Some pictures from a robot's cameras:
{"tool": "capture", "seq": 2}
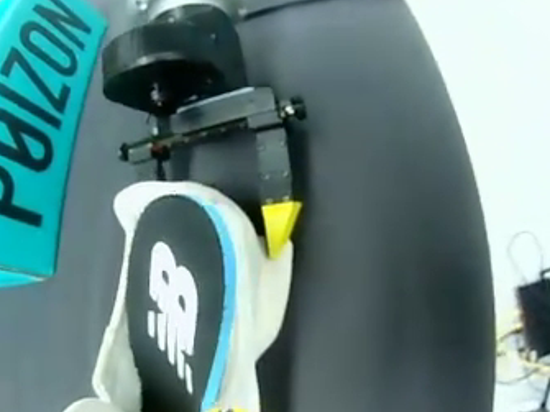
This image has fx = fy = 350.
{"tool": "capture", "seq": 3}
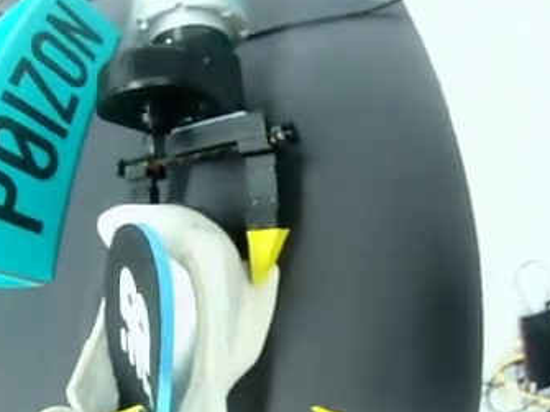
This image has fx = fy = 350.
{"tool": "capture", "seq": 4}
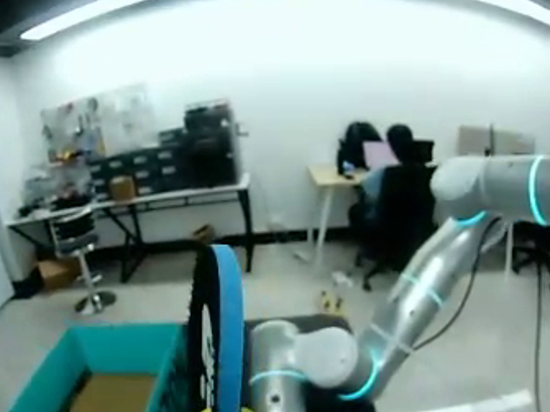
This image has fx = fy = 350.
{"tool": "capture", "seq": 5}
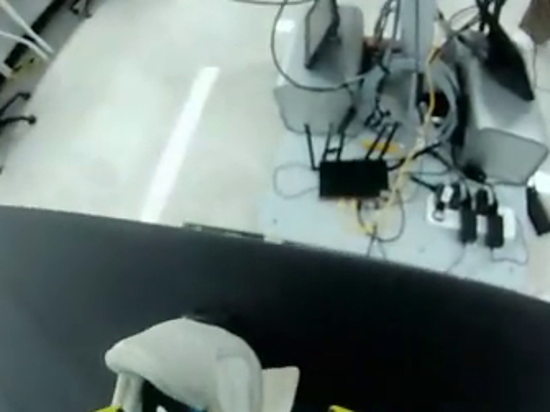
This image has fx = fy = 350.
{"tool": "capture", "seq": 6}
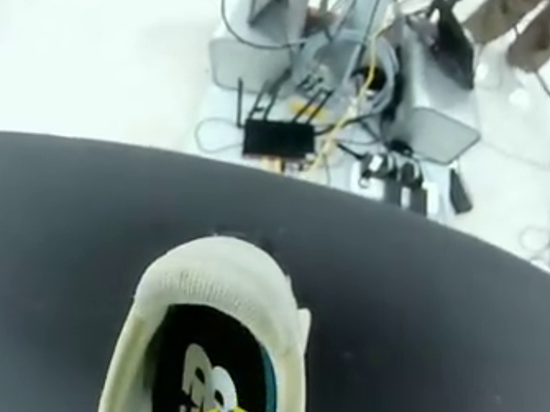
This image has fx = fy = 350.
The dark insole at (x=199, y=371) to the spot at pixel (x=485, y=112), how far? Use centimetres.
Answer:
162.2 cm
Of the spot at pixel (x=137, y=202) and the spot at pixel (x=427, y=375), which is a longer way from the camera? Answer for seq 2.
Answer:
the spot at pixel (x=427, y=375)
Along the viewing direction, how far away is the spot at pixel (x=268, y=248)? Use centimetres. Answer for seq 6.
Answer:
20.6 cm
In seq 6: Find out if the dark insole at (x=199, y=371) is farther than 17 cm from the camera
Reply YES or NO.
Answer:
NO
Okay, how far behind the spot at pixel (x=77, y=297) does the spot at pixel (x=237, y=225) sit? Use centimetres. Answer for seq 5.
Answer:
83.0 cm
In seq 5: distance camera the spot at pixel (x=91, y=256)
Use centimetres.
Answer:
28.6 cm
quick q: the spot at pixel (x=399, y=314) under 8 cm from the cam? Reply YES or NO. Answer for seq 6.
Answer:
NO
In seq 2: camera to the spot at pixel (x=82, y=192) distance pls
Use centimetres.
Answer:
32.8 cm
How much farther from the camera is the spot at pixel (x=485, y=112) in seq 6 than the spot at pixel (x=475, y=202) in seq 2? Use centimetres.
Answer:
108.0 cm
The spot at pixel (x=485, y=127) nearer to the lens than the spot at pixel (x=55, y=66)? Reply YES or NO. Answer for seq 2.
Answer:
NO
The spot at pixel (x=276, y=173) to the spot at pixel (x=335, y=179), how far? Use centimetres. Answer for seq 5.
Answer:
18.4 cm
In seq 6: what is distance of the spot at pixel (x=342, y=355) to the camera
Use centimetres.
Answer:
19.0 cm
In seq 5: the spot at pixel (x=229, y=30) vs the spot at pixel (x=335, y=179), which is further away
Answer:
the spot at pixel (x=229, y=30)
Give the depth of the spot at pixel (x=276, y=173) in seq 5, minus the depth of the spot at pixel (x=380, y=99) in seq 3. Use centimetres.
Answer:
77.1 cm
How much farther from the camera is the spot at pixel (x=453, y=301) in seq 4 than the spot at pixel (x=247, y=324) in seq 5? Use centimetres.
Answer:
199.0 cm
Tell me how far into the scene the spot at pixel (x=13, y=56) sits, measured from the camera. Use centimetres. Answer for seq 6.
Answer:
120.5 cm
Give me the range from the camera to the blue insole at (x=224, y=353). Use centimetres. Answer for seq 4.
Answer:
9.2 cm
